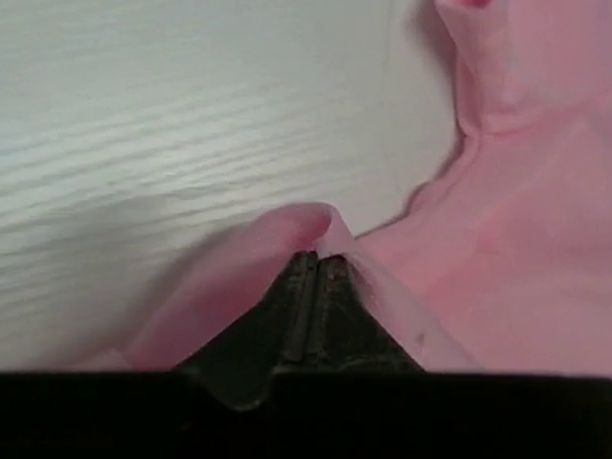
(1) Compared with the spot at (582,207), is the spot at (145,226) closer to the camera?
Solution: Yes
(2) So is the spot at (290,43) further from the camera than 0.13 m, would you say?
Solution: Yes
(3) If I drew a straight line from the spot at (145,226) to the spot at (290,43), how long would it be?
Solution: 0.075 m
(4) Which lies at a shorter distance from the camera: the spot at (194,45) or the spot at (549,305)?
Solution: The spot at (194,45)
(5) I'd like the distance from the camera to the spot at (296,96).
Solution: 0.204 m
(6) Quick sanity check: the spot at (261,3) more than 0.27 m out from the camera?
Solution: No
